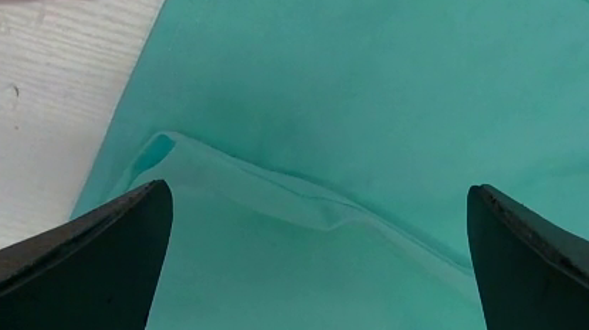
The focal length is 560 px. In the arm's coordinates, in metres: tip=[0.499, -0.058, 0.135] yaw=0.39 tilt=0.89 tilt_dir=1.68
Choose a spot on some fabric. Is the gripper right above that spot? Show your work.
Fabric: pixel (375, 46)
Going straight down, the gripper lands at: (251, 152)
Error right in the picture ≈ 0.060 m
Error up in the picture ≈ 0.051 m
Picture right, in the arm's axes = (cos(yaw), sin(yaw)) = (cos(0.39), sin(0.39)) = (0.925, 0.380)
Picture up, in the arm's axes = (-sin(yaw), cos(yaw)) = (-0.380, 0.925)
Move = error right * picture right + error up * picture up = 0.060 * (0.925, 0.380) + 0.051 * (-0.380, 0.925) = (0.036, 0.070) m
Target = tip + move = (0.499, -0.058) + (0.036, 0.070) = (0.535, 0.012) m
Length of the move = sqrt(0.036^2 + 0.070^2) = 0.079 m
Lined up (within 0.02 m)? 0.079 >= 0.02, so no
